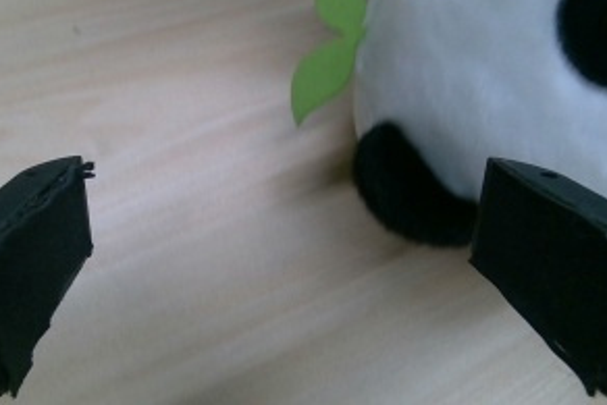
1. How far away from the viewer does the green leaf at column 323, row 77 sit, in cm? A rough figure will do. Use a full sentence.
As far as I can tell, the green leaf at column 323, row 77 is 16 cm from the camera.
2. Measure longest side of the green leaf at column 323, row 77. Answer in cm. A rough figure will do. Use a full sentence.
The object referred to as the green leaf at column 323, row 77 is roughly 3 cm long.
